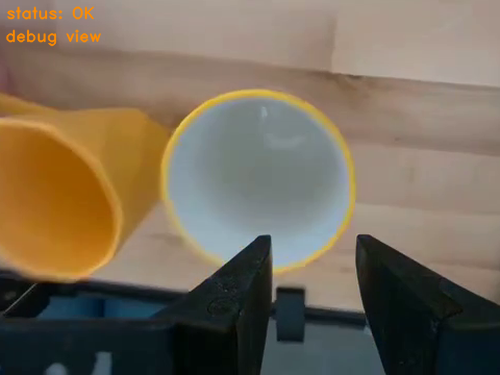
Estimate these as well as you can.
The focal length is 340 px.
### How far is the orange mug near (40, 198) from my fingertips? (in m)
0.17 m

